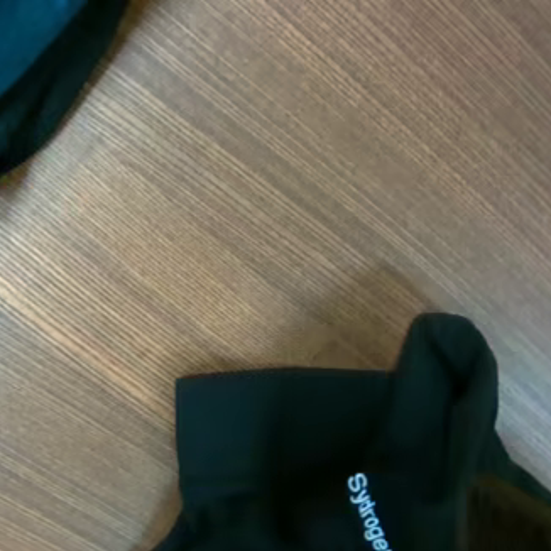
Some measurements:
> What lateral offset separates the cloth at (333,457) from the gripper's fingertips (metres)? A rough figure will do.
Right: 0.07 m.
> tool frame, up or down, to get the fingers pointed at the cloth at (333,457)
Down.
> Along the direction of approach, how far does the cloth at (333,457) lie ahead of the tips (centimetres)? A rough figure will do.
Around 16 cm.
